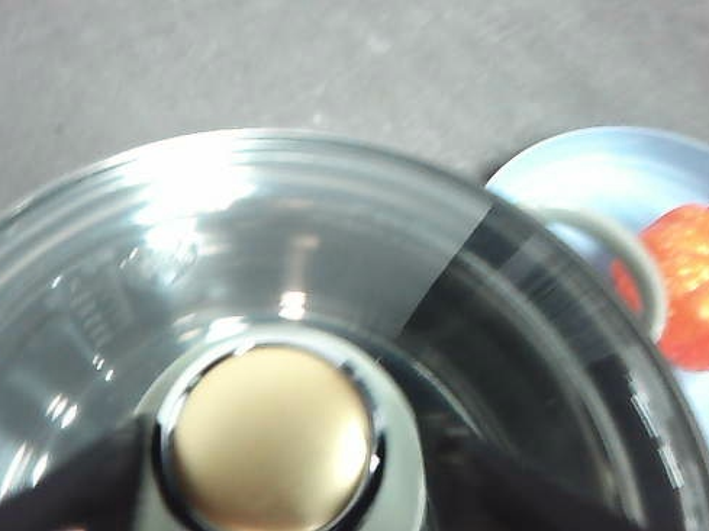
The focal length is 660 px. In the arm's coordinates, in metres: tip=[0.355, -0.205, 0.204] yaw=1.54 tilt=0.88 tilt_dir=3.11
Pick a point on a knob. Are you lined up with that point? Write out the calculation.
Knob: pixel (270, 447)
Where the gripper would land if lowered vertically: (288, 434)
Error right in the image ~ -0.004 m
Error up in the image ~ -0.005 m
Image right, in the arm's axes = (cos(yaw), sin(yaw)) = (cos(1.54), sin(1.54)) = (0.031, 1.000)
Image up, in the arm's axes = (-sin(yaw), cos(yaw)) = (-1.000, 0.031)
Move = error right * image right + error up * image up = -0.004 * (0.031, 1.000) + (-0.005) * (-1.000, 0.031) = (0.005, -0.004) m
New position = tip + move = (0.355, -0.205) + (0.005, -0.004) = (0.360, -0.209) m
Length of the move = sqrt(0.005**2 + (-0.004)**2) = 0.006 m
Lined up (within 0.02 m)? 0.006 < 0.02, so yes
